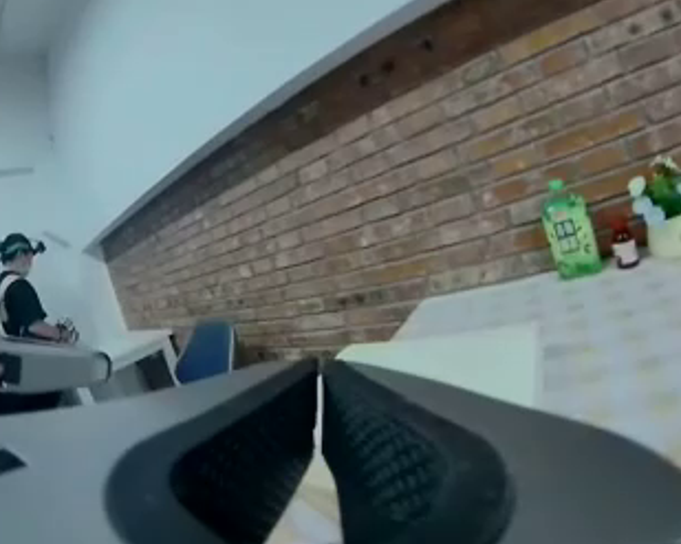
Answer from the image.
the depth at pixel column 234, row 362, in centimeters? About 112.4 cm.
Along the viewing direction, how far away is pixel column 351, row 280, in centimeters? About 102.1 cm.
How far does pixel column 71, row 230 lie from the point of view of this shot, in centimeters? About 204.8 cm.
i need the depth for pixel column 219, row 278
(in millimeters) About 1377 mm.
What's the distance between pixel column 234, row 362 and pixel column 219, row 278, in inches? About 16.1 in.
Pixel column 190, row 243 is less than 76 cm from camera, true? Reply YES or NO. NO.
